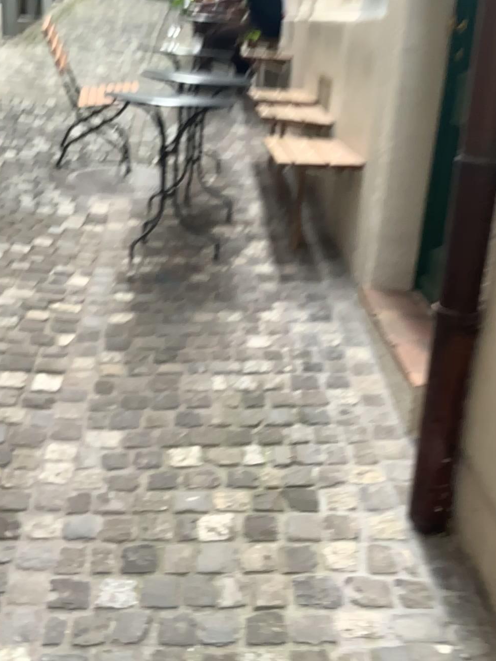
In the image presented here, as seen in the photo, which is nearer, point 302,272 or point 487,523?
point 487,523

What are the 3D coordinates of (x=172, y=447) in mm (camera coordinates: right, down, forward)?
(-230, 359, 2506)

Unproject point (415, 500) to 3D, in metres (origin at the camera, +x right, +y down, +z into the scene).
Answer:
(0.45, 0.46, 2.20)

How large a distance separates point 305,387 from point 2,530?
114cm

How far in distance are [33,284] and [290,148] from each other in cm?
133

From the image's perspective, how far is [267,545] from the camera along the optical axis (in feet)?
6.98

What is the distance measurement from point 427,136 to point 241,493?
1.73 metres

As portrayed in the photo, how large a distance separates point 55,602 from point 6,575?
6.0 inches

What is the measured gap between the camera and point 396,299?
3279mm

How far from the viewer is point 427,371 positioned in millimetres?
2110

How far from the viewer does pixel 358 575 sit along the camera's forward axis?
205 cm

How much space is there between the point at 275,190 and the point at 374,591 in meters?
3.11

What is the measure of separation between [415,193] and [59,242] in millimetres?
1755

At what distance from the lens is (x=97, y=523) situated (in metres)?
2.19

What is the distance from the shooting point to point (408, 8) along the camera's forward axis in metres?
3.11

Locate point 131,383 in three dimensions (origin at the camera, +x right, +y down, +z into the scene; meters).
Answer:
(-0.41, 0.18, 2.84)

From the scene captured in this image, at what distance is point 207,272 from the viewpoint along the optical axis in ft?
12.3

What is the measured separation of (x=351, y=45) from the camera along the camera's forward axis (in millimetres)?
4358

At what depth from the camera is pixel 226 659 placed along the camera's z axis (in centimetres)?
180
